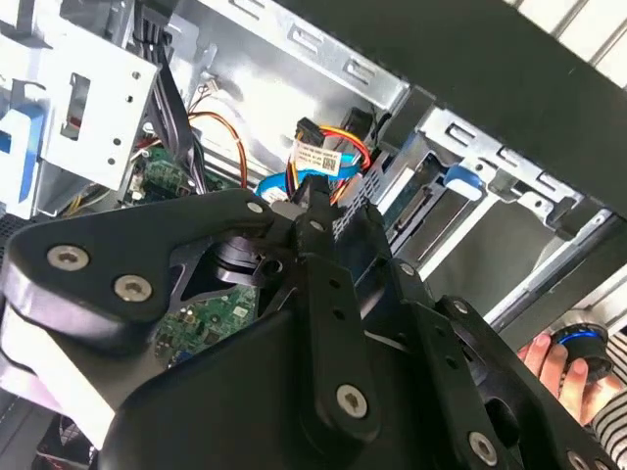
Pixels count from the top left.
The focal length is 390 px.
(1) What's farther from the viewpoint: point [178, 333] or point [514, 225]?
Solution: point [178, 333]
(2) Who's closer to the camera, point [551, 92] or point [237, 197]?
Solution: point [237, 197]
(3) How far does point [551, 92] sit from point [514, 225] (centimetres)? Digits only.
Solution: 12.0
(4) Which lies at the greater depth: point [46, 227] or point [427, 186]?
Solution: point [427, 186]
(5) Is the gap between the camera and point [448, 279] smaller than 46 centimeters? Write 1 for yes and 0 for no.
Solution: 1
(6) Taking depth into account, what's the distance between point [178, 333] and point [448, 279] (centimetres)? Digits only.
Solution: 29.6
